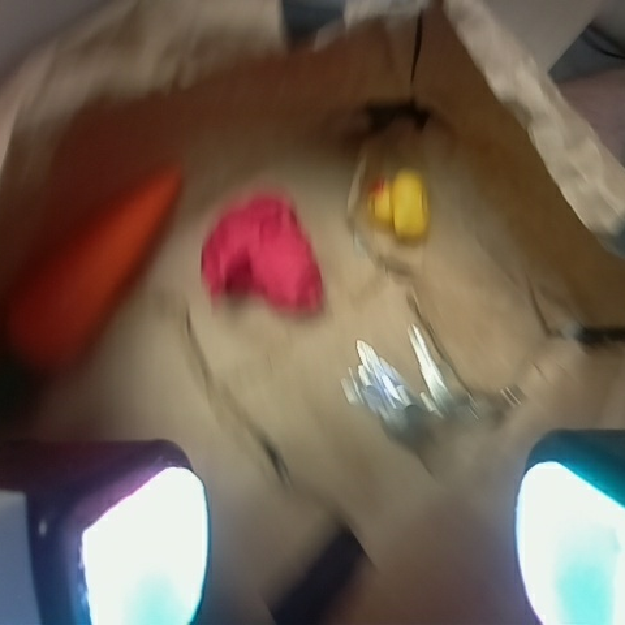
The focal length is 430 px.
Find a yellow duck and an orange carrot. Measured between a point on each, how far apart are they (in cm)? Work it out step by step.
Yellow duck: at (397, 205), depth: about 20.9 cm
Orange carrot: at (82, 280), depth: about 17.5 cm
Gap in the image plane: about 14.1 cm
Depth gap = 20.9 - 17.5 = 3.4 cm
Distance = sqrt(gap in the image plane^2 + depth gap^2) = sqrt(14.1^2 + 3.4^2) = 14.5 cm
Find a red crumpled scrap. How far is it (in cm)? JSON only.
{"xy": [262, 254], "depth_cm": 17.7}
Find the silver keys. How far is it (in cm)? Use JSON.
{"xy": [401, 382], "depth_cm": 21.7}
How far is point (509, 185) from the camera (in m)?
0.223
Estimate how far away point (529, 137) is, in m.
0.137
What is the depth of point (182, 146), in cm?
19.4
